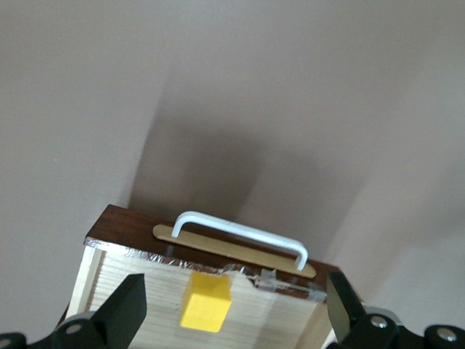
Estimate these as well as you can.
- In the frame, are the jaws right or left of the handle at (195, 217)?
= right
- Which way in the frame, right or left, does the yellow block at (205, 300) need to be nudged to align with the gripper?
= right
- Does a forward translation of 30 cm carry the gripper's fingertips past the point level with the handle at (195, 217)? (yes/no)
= yes
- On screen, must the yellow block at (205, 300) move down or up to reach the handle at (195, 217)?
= up
